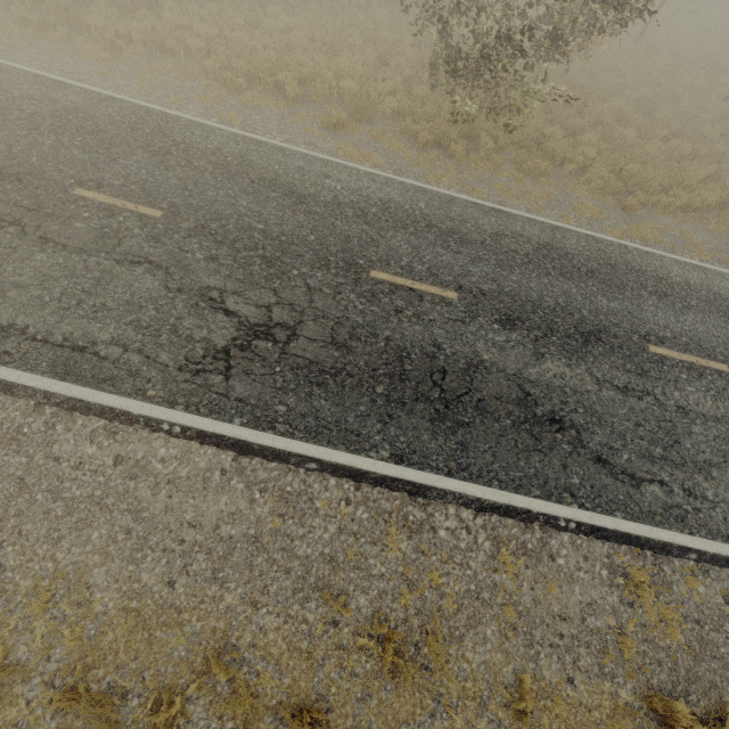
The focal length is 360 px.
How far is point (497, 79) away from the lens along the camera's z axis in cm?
877

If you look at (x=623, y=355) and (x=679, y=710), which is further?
(x=623, y=355)

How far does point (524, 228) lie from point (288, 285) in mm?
6095

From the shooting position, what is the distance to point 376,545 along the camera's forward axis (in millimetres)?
4895

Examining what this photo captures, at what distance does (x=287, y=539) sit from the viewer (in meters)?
4.74

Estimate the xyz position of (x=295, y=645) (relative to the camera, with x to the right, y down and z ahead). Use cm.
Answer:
(-79, 324, 420)

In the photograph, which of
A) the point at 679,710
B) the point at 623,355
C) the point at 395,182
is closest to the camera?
the point at 679,710

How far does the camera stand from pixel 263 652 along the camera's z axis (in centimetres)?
412

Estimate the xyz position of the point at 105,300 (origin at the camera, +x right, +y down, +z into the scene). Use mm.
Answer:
(-4116, -1022, 5789)

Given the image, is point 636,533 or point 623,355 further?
point 623,355

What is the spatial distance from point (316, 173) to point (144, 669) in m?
9.09

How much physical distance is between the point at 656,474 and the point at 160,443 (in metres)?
7.71

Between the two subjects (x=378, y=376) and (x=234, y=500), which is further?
(x=378, y=376)

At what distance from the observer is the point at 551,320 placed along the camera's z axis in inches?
287

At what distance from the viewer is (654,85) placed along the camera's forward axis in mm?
15969

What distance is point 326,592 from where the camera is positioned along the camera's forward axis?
4273mm

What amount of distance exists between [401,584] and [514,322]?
499cm

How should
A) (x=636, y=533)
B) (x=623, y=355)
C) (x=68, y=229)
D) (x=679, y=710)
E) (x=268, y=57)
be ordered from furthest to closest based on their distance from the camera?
1. (x=268, y=57)
2. (x=623, y=355)
3. (x=68, y=229)
4. (x=636, y=533)
5. (x=679, y=710)

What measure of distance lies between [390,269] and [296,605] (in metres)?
5.72

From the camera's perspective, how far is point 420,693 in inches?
165

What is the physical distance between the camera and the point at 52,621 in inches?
155

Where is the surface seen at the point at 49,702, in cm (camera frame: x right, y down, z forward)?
(-315, 337, 364)

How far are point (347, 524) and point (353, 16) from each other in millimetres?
17433
